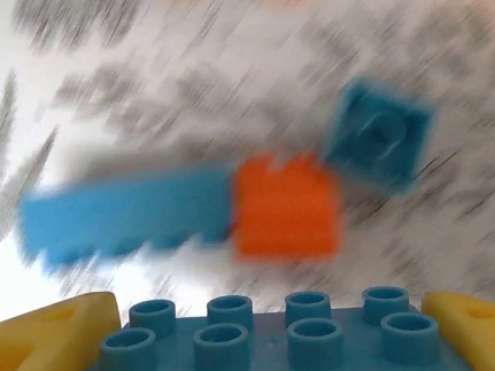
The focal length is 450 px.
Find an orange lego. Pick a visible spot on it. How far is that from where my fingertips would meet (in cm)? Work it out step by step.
Where the fingertips would meet: at (270, 315), depth: about 9.3 cm
Orange lego: at (285, 205), depth: about 14.3 cm
Ahead = object depth - fingertip depth = 14.3 - 9.3 = 5.0 cm
Right of the fingertips: about 0.5 cm
Down from the fingertips: about -1.6 cm
Straight-line distance = sqrt(ahead^2 + right^2 + down^2) = sqrt(5.0^2 + 0.5^2 + (-1.6)^2) = 5.3 cm
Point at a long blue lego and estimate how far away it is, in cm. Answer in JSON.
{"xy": [125, 215], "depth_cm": 13.5}
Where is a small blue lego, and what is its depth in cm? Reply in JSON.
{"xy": [379, 133], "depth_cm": 15.4}
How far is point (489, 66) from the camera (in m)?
0.180
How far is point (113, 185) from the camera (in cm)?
13.6
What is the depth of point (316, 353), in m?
0.068
